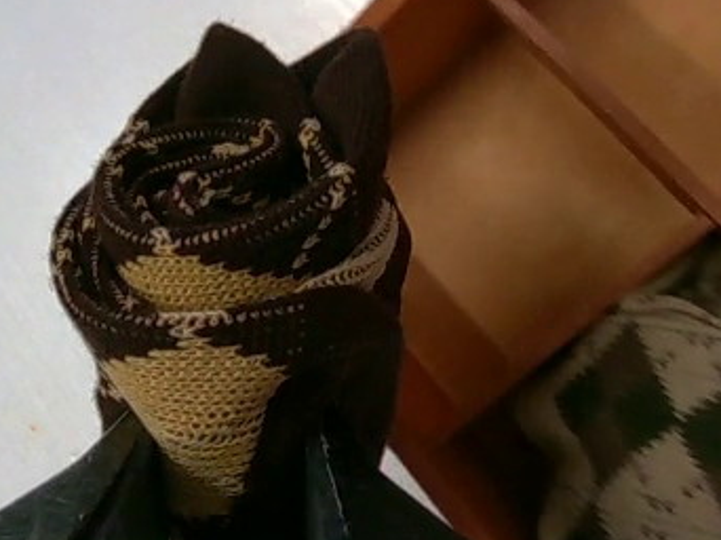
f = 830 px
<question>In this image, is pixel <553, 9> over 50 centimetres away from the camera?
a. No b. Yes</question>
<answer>a.</answer>
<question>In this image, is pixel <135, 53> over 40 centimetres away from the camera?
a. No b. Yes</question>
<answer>a.</answer>
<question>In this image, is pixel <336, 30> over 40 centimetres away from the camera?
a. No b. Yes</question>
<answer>a.</answer>
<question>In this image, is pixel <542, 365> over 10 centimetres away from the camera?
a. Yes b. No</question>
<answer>a.</answer>
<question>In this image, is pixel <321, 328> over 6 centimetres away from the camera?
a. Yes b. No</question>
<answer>a.</answer>
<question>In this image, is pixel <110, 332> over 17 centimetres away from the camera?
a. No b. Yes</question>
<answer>a.</answer>
